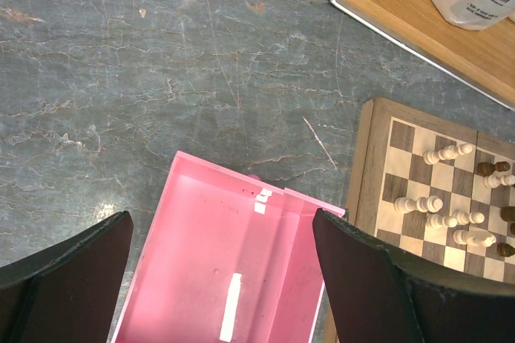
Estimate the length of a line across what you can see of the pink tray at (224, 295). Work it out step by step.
Real span ≈ 16.0 cm
Edge pixels: (142, 252), (317, 310)
Apparent span = √((317 - 142)² + (310 - 252)²) = 184 px
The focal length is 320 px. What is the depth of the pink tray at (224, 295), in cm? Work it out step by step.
Depth = focal length × real span / apparent span = 320 × 16.0 / 184 = 27.8 cm
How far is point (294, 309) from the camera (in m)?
0.288
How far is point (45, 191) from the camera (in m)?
0.283
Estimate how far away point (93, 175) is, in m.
0.294
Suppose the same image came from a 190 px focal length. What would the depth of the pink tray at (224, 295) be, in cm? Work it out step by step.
Depth = focal length × real span / apparent span = 190 × 16.0 / 184 = 16.5 cm
